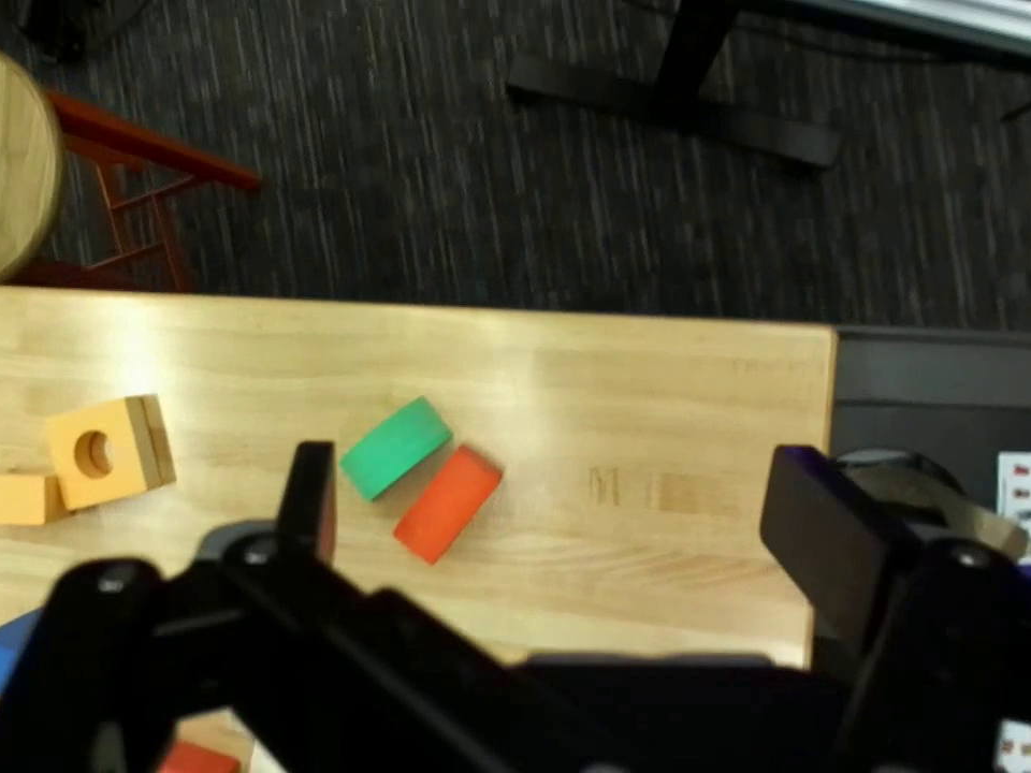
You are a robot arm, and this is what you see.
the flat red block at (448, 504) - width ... 3.7 centimetres
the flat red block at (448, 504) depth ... 53.6 centimetres
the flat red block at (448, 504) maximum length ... 8.4 centimetres
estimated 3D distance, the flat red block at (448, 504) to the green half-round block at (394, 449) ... 5.2 centimetres
